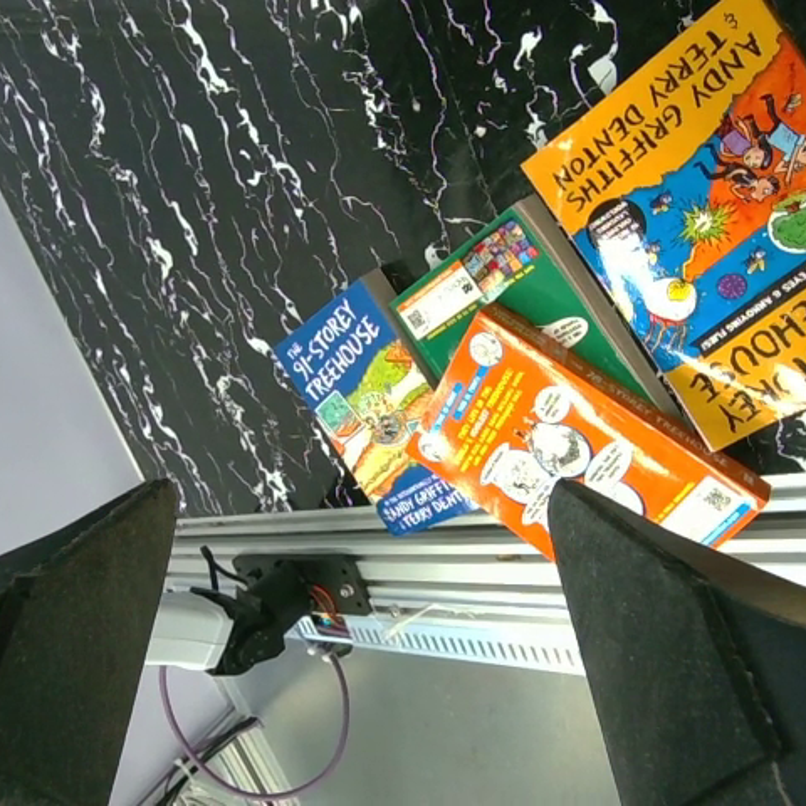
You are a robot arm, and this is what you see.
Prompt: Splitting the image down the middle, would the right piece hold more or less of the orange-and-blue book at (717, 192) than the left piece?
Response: more

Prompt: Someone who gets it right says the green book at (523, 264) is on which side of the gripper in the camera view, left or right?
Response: right

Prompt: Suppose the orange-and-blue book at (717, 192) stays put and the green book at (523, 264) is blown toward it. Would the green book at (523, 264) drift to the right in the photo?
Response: yes

